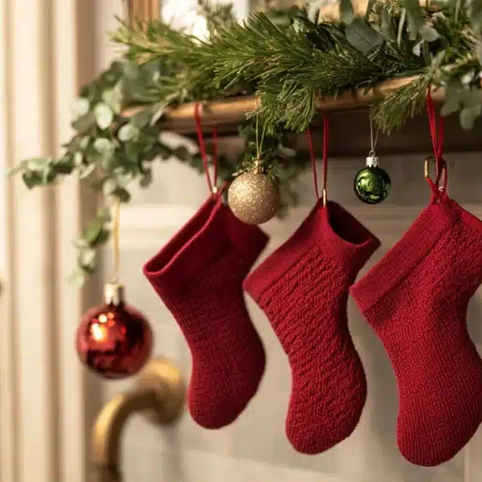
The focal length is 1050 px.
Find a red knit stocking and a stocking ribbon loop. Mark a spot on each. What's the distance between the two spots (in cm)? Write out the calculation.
Red knit stocking: pixel (434, 324), depth ≈ 82.5 cm
Stocking ribbon loop: pixel (437, 150), depth ≈ 81.3 cm
Offset in the image plane ≈ 13.5 cm
Depth offset = 82.5 − 81.3 = 1.2 cm
Straight-line distance = √(offset in the image plane² + depth offset²) = √(13.5² + 1.2²) = 13.6 cm
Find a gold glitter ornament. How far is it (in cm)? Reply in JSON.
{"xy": [254, 197], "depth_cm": 86.3}
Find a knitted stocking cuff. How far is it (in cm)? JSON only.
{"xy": [426, 239], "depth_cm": 82.3}
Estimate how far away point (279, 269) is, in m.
0.891
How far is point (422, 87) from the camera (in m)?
0.769
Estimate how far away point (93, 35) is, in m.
1.208
